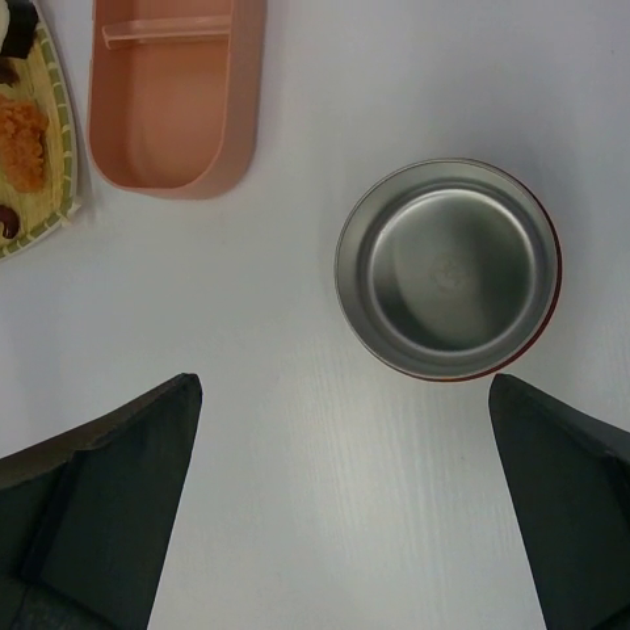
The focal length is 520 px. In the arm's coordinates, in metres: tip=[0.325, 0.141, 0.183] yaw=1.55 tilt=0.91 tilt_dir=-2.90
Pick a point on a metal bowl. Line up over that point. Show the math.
Metal bowl: pixel (450, 261)
Going straight down, the gripper lands at: (430, 352)
Gap right in the picture ≈ 0.011 m
Gap up in the picture ≈ 0.052 m
Picture right, in the arm's axes = (cos(yaw), sin(yaw)) = (cos(1.55), sin(1.55)) = (0.021, 1.000)
Picture up, in the arm's axes = (-sin(yaw), cos(yaw)) = (-1.000, 0.021)
Move = gap right · picture right + gap up · picture up = 0.011 · (0.021, 1.000) + 0.052 · (-1.000, 0.021) = (-0.052, 0.012) m
Target = tip + move = (0.325, 0.141) + (-0.052, 0.012) = (0.273, 0.153) m
Length of the move = √((-0.052)² + 0.012²) = 0.053 m
Already lined up (within 0.02 m)? 0.053 ≥ 0.02, so no
